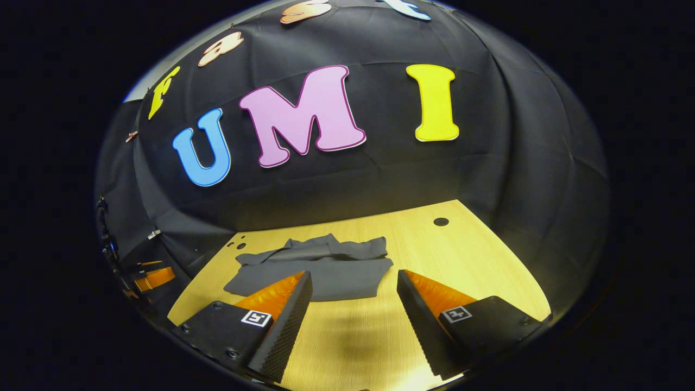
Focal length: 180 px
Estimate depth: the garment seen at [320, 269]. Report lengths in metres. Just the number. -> 0.409
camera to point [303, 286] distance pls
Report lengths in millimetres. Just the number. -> 121
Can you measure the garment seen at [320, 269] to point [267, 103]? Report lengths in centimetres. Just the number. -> 55.8
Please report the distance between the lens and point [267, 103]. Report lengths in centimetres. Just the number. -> 41.0
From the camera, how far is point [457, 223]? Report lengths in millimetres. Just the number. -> 483
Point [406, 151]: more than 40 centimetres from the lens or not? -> Yes.
